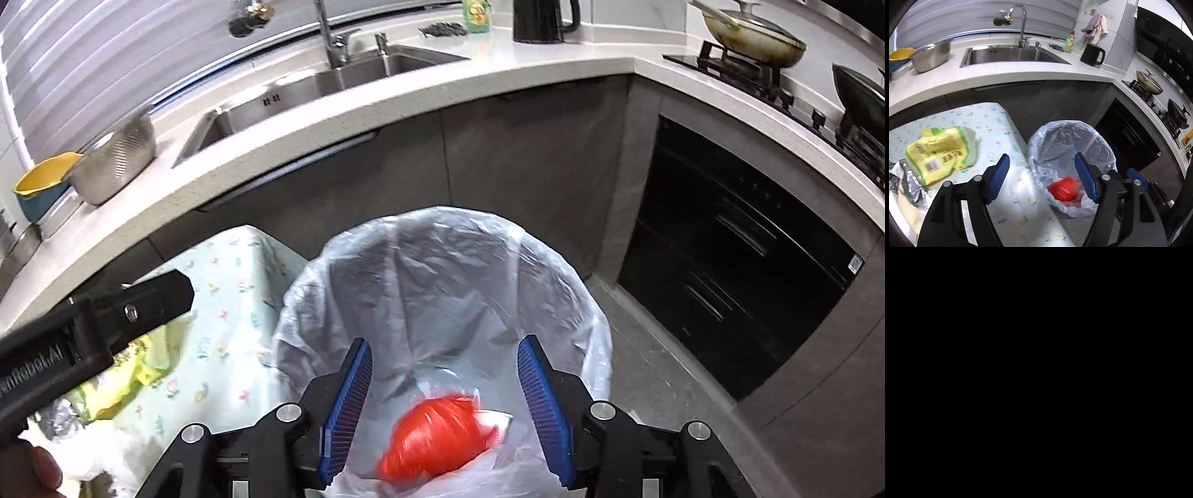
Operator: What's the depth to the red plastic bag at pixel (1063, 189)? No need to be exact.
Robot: 26 cm
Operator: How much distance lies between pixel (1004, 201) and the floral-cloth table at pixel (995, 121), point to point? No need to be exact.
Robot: 20 cm
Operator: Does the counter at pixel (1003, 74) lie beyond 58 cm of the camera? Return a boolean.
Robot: false
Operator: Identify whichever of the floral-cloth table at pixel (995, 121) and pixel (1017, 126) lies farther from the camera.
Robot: pixel (1017, 126)
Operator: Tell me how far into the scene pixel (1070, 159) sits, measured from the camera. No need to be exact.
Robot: 43 cm
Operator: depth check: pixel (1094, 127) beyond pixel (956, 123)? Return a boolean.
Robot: true
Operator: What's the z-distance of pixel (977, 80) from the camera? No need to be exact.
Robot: 32 cm
